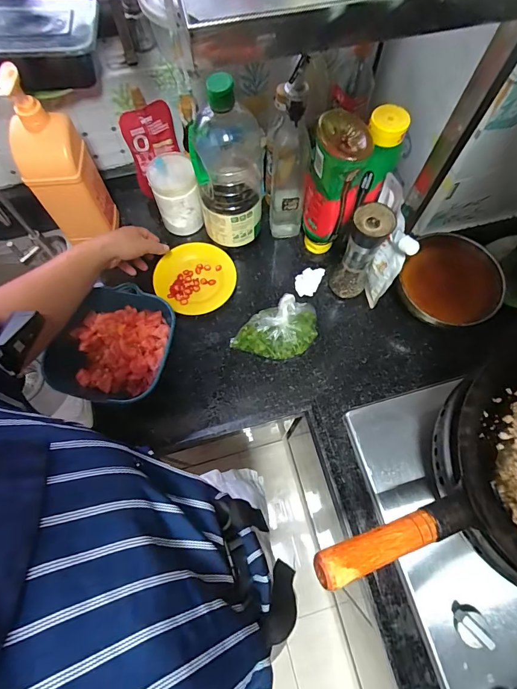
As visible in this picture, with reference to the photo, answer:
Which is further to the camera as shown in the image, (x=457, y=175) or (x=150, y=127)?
(x=150, y=127)

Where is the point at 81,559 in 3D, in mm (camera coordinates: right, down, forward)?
(-104, 126, 216)

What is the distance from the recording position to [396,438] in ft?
1.849

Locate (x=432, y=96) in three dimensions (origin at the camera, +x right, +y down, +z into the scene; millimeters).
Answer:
(259, -369, 547)

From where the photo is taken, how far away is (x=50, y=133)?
1.732 feet

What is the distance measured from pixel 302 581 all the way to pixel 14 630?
1279 mm

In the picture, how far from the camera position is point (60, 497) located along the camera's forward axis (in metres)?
0.229

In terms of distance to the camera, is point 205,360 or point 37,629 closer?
point 37,629

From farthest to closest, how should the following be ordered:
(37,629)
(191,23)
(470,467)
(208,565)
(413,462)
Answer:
(413,462), (470,467), (208,565), (191,23), (37,629)

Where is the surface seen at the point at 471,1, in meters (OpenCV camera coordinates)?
(0.161, -0.259, 0.278)

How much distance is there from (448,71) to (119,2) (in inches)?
19.42

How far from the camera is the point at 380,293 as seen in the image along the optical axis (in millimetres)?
622

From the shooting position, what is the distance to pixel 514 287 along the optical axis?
654 mm

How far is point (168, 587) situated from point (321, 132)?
0.539 meters

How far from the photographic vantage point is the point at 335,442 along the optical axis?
0.580m

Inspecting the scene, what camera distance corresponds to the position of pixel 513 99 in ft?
1.435

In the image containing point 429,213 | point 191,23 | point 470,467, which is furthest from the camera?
point 429,213

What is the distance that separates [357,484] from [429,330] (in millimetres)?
299

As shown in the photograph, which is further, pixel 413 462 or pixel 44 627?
pixel 413 462

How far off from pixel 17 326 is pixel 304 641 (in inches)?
50.57

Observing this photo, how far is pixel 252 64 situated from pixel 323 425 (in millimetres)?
593

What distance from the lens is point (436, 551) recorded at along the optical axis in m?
0.848

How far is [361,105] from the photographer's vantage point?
0.628m
